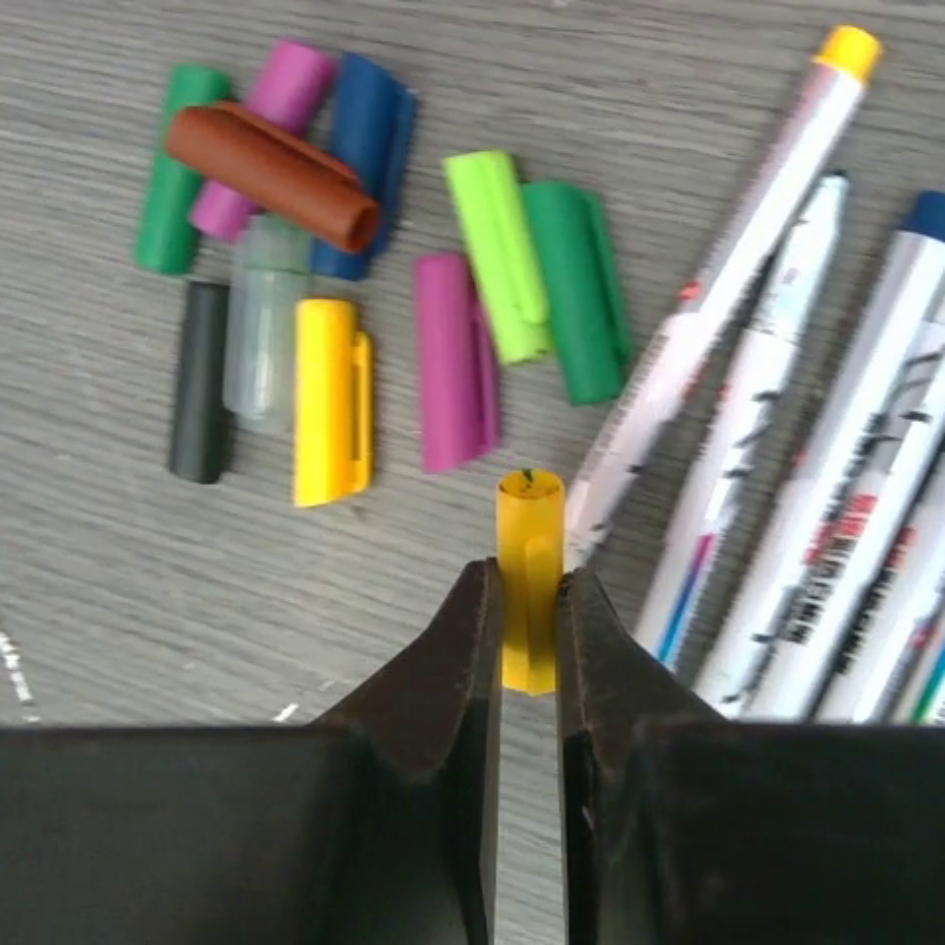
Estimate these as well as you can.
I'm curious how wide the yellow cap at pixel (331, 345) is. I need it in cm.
1.4 cm

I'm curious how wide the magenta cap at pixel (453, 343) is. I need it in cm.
1.4 cm

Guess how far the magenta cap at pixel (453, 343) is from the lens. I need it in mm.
162 mm

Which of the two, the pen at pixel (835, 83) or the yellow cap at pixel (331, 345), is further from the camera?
The yellow cap

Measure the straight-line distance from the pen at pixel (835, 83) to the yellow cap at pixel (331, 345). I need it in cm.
10.2 cm

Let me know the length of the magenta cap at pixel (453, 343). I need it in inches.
1.6 in

